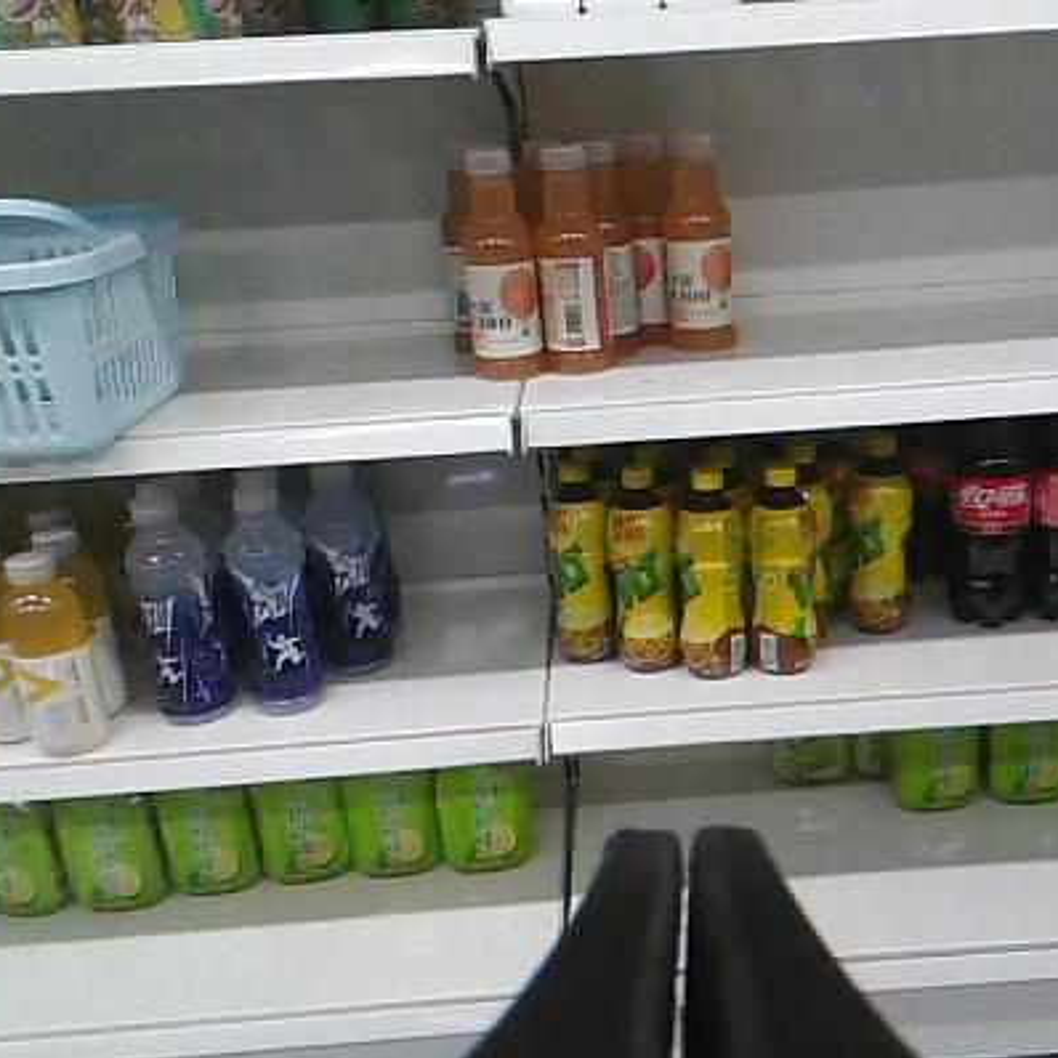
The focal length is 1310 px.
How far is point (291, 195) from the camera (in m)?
1.188
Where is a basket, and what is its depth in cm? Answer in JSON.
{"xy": [25, 325], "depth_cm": 98.4}
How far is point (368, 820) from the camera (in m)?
1.196
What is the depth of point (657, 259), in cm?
105.2
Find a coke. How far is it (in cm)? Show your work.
Pixel: (992, 471)
Edge pixels: (952, 519), (1026, 524)
Size in pixels = √((1026 - 952)² + (524 - 519)²) = 74 px
Real size ≈ 6.2 cm
Depth = focal length · real size / size in pixels = 1310 · 6.2 / 74 = 109.8 cm
